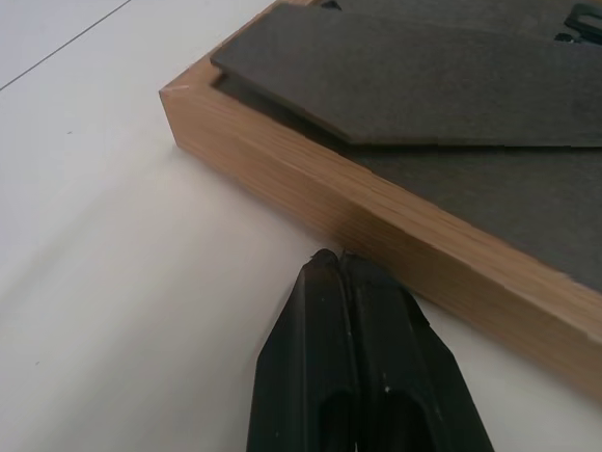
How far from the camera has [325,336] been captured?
62 mm

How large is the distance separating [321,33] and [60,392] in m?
0.107

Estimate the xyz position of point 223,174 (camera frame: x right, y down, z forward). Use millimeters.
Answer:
(-21, -14, 110)

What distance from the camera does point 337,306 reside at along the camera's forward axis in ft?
0.222

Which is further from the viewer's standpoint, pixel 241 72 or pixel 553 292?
pixel 241 72

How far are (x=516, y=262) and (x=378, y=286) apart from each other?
0.092 feet

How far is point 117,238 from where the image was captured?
10.7 centimetres

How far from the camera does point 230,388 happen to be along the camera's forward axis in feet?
0.285

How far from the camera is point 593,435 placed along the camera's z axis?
0.081 meters

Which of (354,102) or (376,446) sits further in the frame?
(354,102)

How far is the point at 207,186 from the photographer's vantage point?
114 millimetres

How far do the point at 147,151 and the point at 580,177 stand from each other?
112mm

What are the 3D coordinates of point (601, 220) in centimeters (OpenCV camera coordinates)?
(6.2, -0.1, 8.2)

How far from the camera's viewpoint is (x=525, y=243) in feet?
0.264

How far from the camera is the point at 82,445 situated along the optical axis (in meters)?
0.082

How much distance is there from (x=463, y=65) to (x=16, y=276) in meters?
0.124

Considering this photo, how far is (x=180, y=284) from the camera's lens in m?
0.100

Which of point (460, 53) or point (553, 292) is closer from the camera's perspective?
point (553, 292)

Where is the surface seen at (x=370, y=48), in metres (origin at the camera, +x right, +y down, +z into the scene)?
(0.018, -0.046, 0.106)

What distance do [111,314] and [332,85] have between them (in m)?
0.075

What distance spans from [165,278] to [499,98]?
0.092 m
